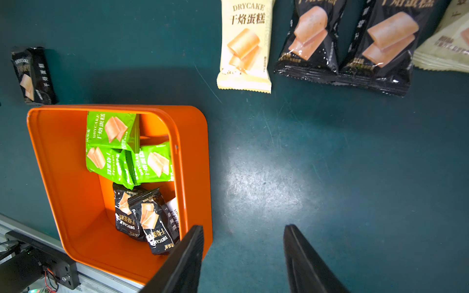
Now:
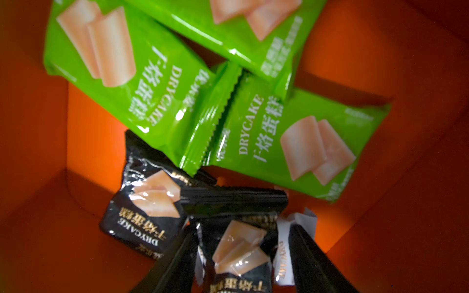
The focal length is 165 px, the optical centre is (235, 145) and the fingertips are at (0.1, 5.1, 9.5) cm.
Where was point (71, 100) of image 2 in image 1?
[99, 178]
